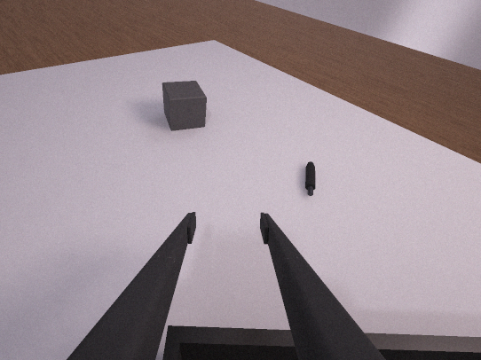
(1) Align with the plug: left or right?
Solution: Right
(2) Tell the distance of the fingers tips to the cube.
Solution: 0.191 m
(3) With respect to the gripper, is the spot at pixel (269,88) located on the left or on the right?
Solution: Right
